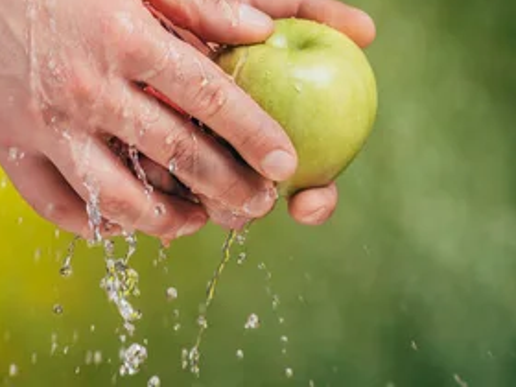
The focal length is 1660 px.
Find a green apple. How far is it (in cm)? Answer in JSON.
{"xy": [310, 94], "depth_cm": 71.7}
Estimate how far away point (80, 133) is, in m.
0.711
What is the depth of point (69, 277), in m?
0.995
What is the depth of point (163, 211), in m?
0.741
